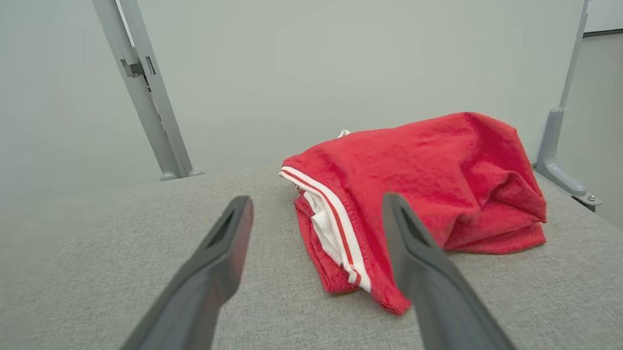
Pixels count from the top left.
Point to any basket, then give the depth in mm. not in the image
Give me the direct distance from the garment at <430, 180> to the point at <352, 246>. Report lengths in mm. 82
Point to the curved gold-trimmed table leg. not visible
